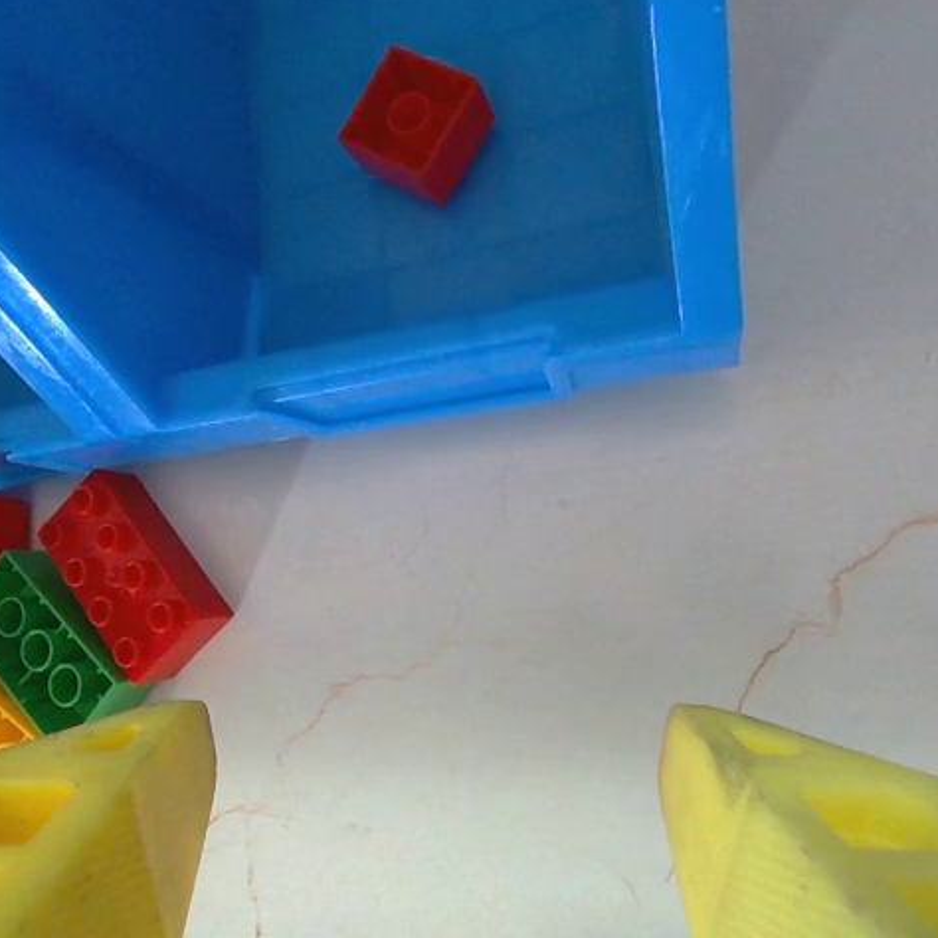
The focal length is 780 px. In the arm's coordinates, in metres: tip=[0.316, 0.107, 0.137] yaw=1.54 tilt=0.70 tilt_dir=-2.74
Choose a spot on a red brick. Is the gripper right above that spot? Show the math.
Red brick: at (418, 119)
Going straight down, the gripper lands at: (586, 658)
Gap right in the picture ≈ -0.042 m
Gap up in the picture ≈ 0.153 m
Picture right, in the arm's axes = (cos(yaw), sin(yaw)) = (cos(1.54), sin(1.54)) = (0.031, 1.000)
Picture up, in the arm's axes = (-sin(yaw), cos(yaw)) = (-1.000, 0.031)
Move = gap right * picture right + gap up * picture up = -0.042 * (0.031, 1.000) + 0.153 * (-1.000, 0.031) = (-0.154, -0.037) m
Goal = tip + move = (0.316, 0.107) + (-0.154, -0.037) = (0.162, 0.070) m
Length of the move = sqrt((-0.154)^2 + (-0.037)^2) = 0.158 m
Lined up (within 0.02 m)? 0.158 >= 0.02, so no
